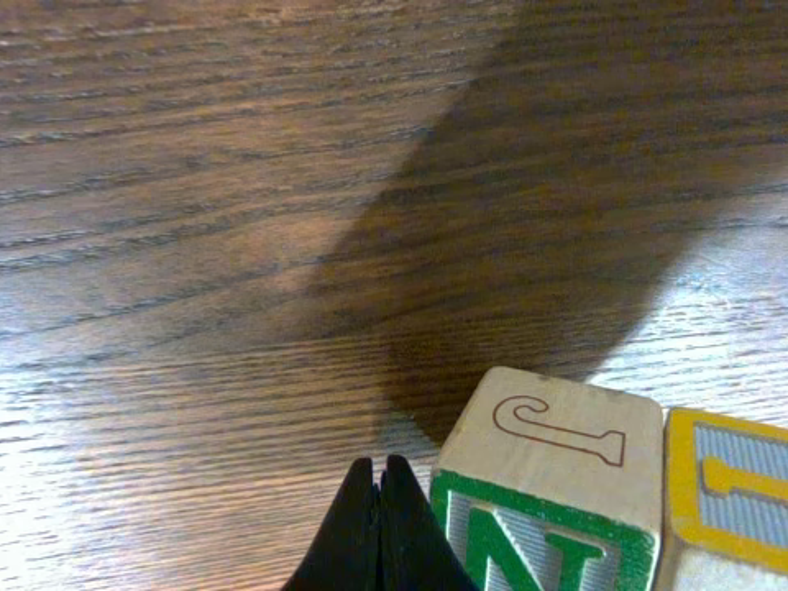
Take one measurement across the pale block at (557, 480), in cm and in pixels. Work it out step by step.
Actual size: about 3.2 cm
Edge pixels: (434, 476), (662, 485)
Size in the image = sqrt((662 - 434)^2 + (485 - 476)^2) = 228 px
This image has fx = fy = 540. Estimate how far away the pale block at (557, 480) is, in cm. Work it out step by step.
Depth = focal length * actual size / size in the image = 540 * 3.2 / 228 = 7.6 cm
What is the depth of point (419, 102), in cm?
7.9
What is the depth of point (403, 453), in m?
0.104
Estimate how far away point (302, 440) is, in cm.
9.8
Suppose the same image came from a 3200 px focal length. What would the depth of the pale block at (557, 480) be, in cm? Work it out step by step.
Depth = focal length * actual size / size in the image = 3200 * 3.2 / 228 = 44.9 cm
